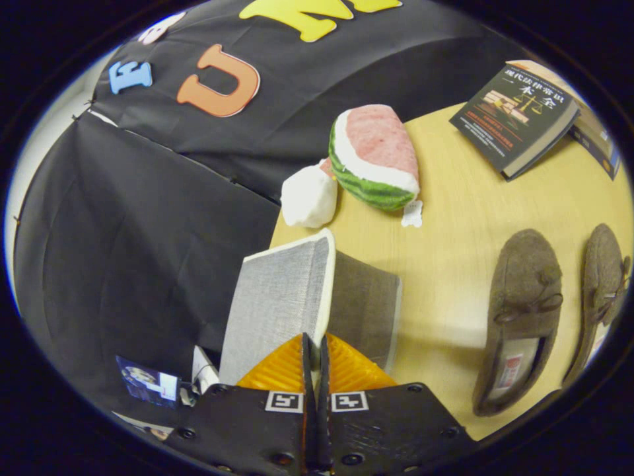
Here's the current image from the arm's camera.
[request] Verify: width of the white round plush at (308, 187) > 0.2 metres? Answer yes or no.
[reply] No.
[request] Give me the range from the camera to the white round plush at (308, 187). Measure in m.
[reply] Along the camera's viewing axis, the white round plush at (308, 187) is 0.433 metres out.
